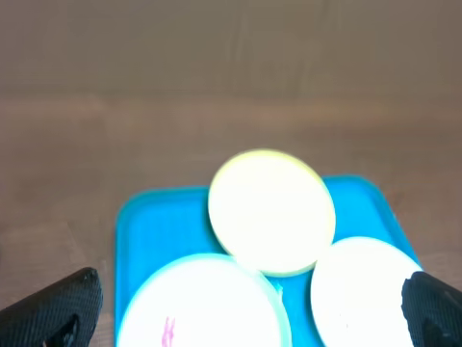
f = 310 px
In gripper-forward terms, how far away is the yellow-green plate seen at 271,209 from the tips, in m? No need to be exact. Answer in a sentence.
The remaining forward travel before the fingers are even with the yellow-green plate seen at 271,209 is 0.33 metres.
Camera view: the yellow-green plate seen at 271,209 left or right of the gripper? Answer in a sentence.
Measured against the claw, the yellow-green plate seen at 271,209 lies right.
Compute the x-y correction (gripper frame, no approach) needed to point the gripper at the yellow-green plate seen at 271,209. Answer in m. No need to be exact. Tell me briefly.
Move the gripper 0.03 metres right and 0.18 metres down.
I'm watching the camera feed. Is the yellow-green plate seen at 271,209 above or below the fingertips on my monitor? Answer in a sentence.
In the image, the yellow-green plate seen at 271,209 is above the fingertips.
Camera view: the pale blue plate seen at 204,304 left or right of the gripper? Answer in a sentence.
For alignment with the pale blue plate seen at 204,304, the direction of travel is left.
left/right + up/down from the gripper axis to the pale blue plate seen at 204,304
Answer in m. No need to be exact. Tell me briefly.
Go 0.06 metres left and 0.23 metres down.
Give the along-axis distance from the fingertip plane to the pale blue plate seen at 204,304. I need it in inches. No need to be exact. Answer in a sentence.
Along where the gripper points, the separation between its tips and the pale blue plate seen at 204,304 is 8 inches.
